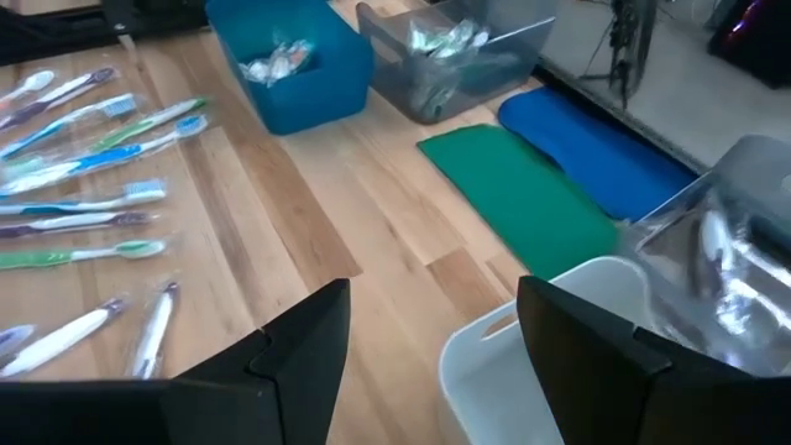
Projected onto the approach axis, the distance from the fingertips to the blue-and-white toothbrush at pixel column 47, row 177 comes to 9.2 inches.
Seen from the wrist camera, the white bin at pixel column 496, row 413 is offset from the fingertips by 1.9 inches to the right.
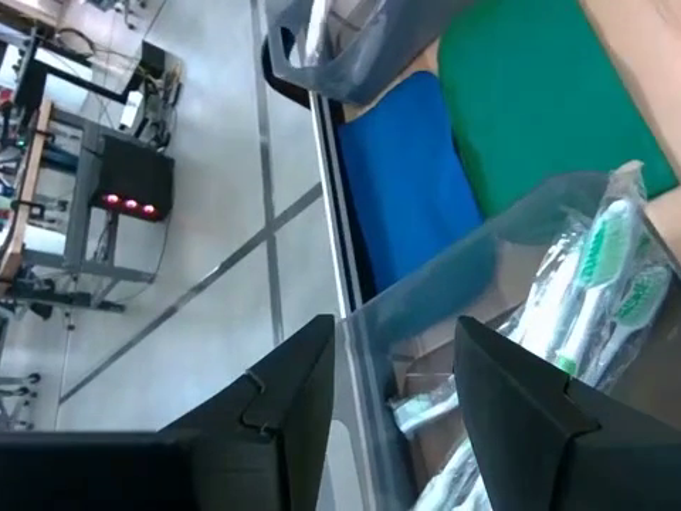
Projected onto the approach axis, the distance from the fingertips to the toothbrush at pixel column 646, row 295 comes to 3.3 inches.
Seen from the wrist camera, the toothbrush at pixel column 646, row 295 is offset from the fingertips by 4.4 inches to the right.
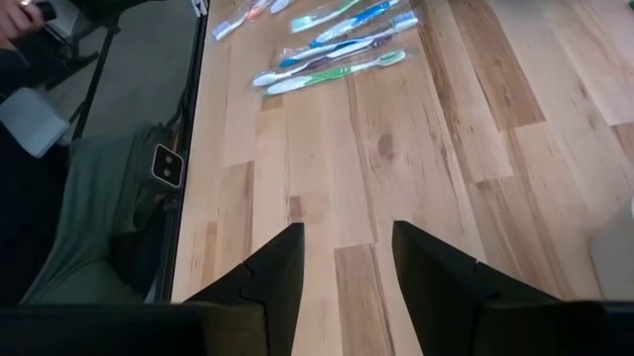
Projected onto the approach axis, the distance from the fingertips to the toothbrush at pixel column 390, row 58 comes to 12.6 inches.
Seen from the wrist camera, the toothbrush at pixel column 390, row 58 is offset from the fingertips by 2.8 inches to the right.
